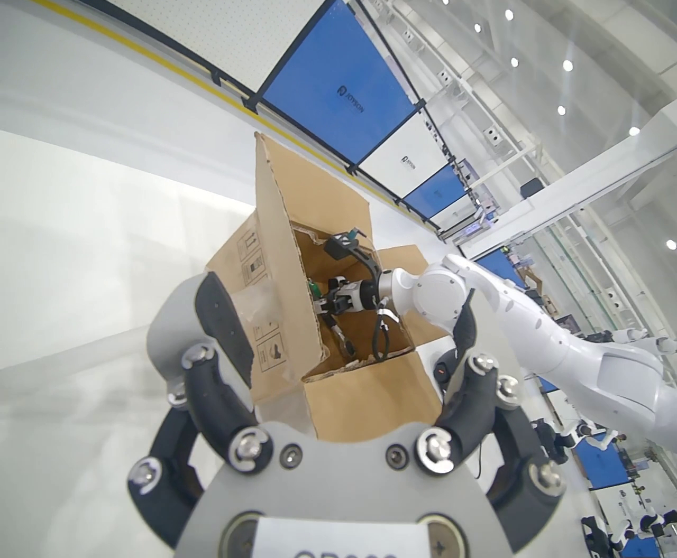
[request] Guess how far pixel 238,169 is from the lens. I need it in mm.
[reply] 1662
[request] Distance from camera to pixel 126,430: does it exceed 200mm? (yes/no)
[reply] Yes
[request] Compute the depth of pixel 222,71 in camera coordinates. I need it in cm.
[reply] 182.6
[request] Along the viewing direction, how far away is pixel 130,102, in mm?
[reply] 1239
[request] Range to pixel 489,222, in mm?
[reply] 6548
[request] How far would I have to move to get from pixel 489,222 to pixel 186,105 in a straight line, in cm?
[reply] 693.5
